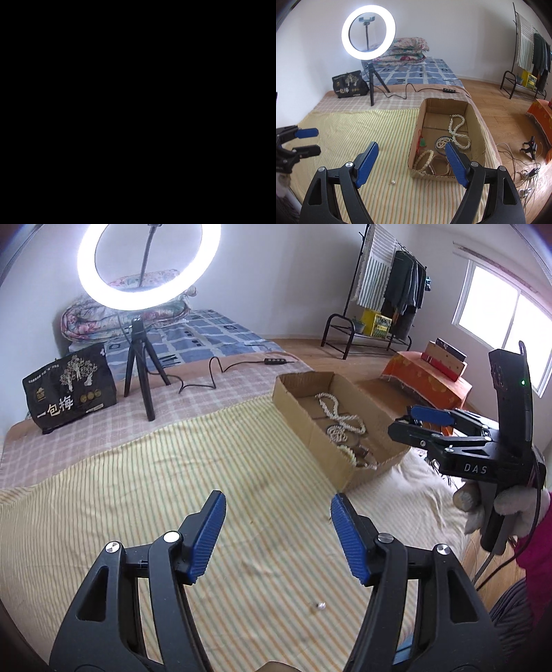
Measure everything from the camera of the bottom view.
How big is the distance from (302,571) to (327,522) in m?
0.079

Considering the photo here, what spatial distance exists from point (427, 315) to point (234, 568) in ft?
11.539

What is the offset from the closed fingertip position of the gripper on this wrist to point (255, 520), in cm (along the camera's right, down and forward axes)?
(-2.7, 6.7, 12.8)

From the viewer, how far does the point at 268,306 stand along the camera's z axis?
1606 millimetres

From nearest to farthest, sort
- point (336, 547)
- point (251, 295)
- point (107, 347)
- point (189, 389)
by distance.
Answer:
point (336, 547) < point (189, 389) < point (107, 347) < point (251, 295)

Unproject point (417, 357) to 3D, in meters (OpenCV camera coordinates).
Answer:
(1.272, -0.763, 1.497)

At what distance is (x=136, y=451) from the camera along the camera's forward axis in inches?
11.72

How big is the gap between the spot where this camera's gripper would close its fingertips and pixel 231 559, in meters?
0.144

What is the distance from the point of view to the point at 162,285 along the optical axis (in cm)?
25.5

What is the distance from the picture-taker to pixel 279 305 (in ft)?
5.386

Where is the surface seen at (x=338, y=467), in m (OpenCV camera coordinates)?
(0.089, 0.037, 0.298)

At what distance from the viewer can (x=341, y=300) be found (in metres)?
1.878

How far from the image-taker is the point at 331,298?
1822 millimetres

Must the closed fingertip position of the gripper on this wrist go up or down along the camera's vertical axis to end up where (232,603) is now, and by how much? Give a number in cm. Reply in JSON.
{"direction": "down", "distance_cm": 14.1}

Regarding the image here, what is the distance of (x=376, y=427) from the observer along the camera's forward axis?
41.2 cm

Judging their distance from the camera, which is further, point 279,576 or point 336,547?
point 336,547

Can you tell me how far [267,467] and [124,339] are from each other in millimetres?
963

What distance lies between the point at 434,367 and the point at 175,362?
1937 millimetres

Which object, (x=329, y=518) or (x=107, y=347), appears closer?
(x=329, y=518)

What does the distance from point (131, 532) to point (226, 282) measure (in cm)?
172.2

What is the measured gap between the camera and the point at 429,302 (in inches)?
77.34

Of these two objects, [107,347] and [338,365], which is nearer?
[107,347]

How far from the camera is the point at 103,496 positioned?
0.738 ft

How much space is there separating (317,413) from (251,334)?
668 millimetres

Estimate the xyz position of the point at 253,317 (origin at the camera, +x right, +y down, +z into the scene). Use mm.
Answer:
(-206, -1068, 1617)

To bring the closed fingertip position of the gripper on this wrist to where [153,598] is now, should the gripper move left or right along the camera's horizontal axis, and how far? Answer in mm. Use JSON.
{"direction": "left", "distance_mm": 36}

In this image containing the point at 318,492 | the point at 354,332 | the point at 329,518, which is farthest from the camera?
the point at 354,332
